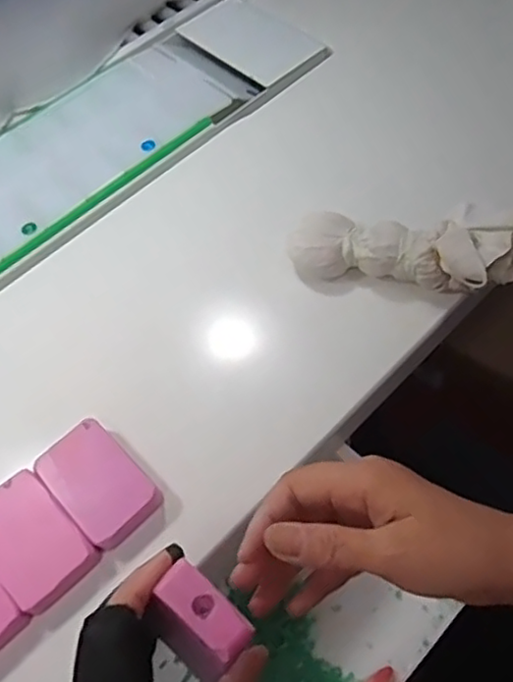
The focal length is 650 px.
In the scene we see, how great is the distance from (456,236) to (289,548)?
219mm

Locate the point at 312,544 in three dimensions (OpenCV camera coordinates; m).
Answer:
(0.026, 0.091, 0.290)

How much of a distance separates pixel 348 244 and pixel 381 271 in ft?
0.097

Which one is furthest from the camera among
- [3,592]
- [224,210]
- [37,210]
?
[224,210]

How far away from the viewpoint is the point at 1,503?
1.284 feet

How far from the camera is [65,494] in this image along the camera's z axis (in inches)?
15.34

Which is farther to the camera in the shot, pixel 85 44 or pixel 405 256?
pixel 85 44

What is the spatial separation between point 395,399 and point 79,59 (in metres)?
0.545

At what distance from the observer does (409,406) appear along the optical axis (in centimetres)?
84.9

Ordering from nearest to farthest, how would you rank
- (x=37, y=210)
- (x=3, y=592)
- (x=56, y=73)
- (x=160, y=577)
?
(x=160, y=577)
(x=3, y=592)
(x=37, y=210)
(x=56, y=73)

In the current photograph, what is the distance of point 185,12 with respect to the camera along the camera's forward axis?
0.646 m

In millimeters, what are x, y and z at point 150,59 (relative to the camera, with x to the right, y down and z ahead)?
(-94, -257, 599)

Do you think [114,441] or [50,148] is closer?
[114,441]

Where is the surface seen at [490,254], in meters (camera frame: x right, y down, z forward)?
(0.146, -0.053, 0.386)

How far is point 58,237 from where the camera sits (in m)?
0.514

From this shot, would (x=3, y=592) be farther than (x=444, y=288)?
No

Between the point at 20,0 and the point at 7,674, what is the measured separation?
47.8 centimetres

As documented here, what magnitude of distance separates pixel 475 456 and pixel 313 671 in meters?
0.460

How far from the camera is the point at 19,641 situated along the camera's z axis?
371 millimetres

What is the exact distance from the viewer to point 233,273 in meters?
0.891

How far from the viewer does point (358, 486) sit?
30.0 cm

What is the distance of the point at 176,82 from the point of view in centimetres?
57.3
